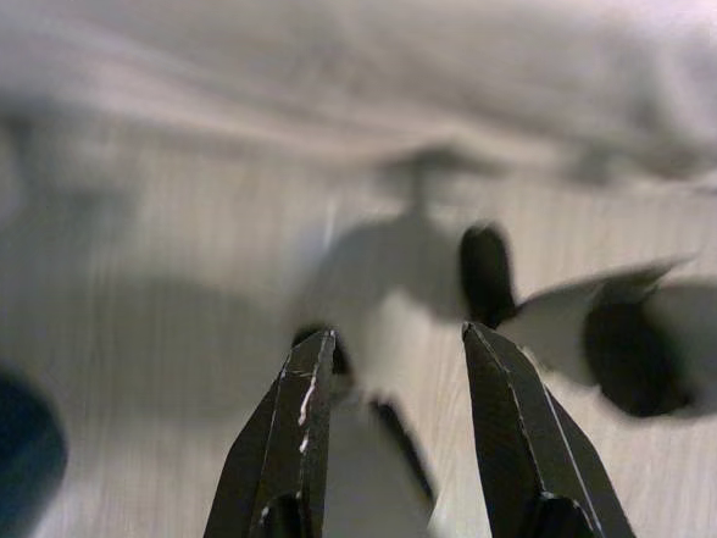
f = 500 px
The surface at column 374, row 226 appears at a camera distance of 620 millimeters.
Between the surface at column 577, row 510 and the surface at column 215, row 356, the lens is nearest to the surface at column 577, row 510.
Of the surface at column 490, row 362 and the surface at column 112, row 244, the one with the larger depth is the surface at column 112, row 244.
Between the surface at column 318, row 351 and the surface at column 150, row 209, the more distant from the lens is the surface at column 150, row 209.
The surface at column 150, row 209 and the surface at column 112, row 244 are 61 millimeters apart.
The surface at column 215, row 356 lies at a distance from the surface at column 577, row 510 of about 582 millimeters.
